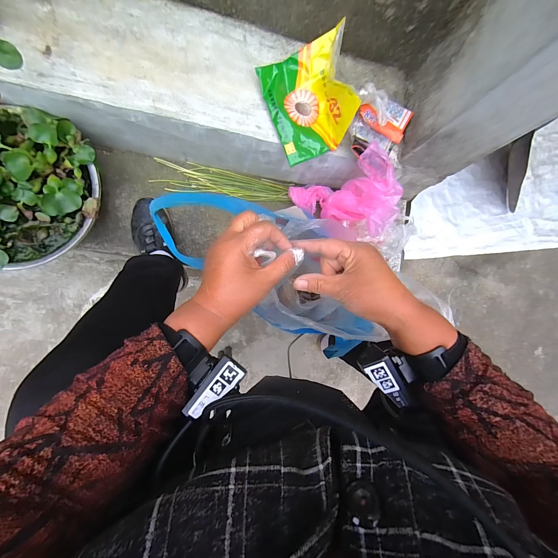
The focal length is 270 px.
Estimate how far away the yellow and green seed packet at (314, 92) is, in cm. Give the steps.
Endpoints: (299, 50), (337, 147)
Physical size ≈ 21.7 cm
Apparent size = √((337 - 299)² + (147 - 50)²) = 104 px
Depth = focal length × physical size / apparent size = 270 × 21.7 / 104 = 56.3 cm
